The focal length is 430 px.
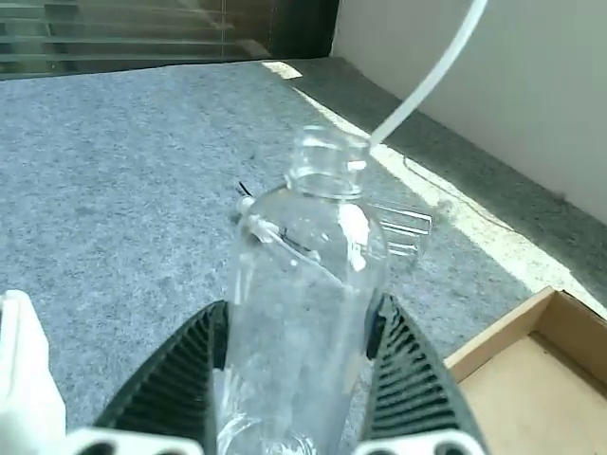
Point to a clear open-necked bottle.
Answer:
[303, 250]

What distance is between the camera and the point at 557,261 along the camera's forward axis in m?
0.382

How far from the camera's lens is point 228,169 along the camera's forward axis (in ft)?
1.391

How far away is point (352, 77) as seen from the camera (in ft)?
2.186

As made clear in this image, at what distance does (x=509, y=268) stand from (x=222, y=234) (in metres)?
0.244

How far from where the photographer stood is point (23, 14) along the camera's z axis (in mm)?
508

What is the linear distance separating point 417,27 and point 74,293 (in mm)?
518

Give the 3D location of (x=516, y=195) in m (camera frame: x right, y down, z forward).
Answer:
(0.216, -0.035, 0.459)

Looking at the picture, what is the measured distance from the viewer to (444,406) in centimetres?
8.4

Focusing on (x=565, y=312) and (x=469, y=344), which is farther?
(x=565, y=312)

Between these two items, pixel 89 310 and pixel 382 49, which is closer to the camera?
pixel 89 310

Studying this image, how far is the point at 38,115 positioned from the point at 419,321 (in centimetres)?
43.8

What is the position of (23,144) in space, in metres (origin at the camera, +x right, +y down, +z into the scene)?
(-0.278, -0.080, 0.409)

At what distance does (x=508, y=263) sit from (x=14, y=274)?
0.379 metres

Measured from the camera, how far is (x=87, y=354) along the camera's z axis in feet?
0.829

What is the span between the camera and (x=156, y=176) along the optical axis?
0.398 meters

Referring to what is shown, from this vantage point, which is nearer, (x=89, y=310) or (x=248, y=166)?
(x=89, y=310)

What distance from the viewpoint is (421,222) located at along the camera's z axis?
0.400 meters
